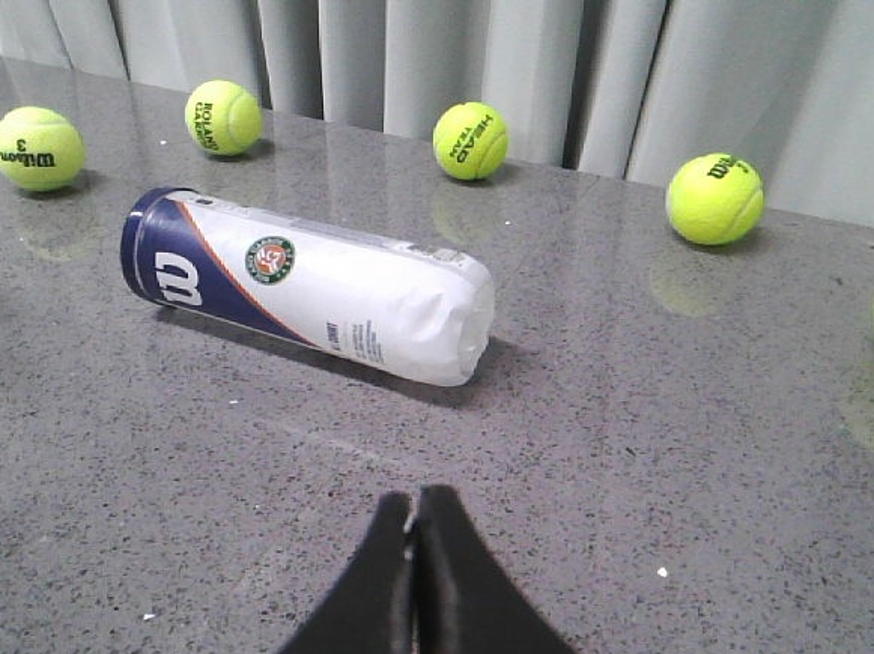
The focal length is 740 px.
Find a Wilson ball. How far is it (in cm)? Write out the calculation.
Location: (470, 136)
Opposite edges: (470, 102), (470, 179)
Size in the image = 179 − 102 = 77 px
True size ≈ 6.4 cm
Depth = focal length × true size / size in the image = 740 × 6.4 / 77 = 61.5 cm
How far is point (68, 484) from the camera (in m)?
0.352
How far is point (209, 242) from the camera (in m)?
0.424
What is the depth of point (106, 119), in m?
0.791
